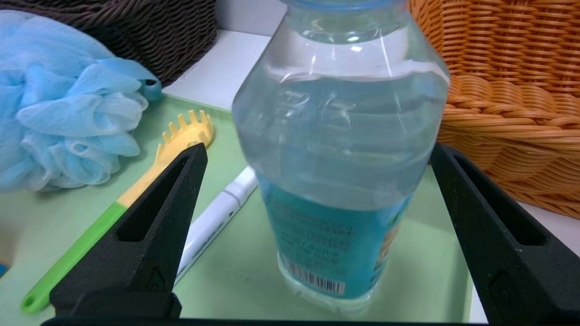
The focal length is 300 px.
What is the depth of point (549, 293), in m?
0.065
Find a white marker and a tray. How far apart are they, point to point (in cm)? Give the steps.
White marker: pixel (206, 227), depth ≈ 20.3 cm
Tray: pixel (232, 286), depth ≈ 18.8 cm
Difference across the image ≈ 4.1 cm
Depth difference = 20.3 - 18.8 = 1.5 cm
Total distance = √(difference across the image² + depth difference²) = √(4.1² + 1.5²) = 4.4 cm
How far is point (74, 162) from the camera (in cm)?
20.9
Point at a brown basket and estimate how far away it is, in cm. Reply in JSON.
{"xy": [506, 41], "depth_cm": 26.7}
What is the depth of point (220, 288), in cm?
18.7
